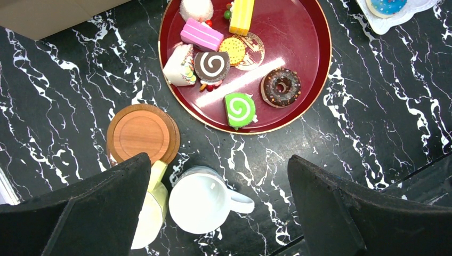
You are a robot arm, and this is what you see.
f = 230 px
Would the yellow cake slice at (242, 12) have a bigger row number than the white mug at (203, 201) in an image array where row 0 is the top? No
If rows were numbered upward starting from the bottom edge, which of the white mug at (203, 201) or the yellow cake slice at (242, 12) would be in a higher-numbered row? The yellow cake slice
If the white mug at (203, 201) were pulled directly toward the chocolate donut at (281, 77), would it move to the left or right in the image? Right
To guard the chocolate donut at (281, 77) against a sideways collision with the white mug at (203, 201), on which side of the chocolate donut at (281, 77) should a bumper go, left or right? Left
